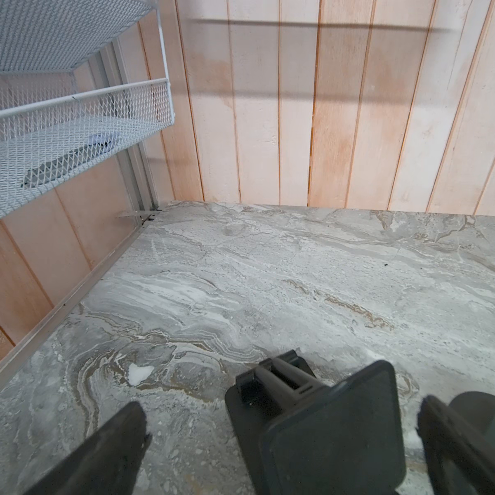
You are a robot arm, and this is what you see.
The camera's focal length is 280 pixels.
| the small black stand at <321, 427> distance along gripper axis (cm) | 0.7 |
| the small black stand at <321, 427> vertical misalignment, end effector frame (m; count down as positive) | 0.020 |
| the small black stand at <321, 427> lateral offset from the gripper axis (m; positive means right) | 0.015 |
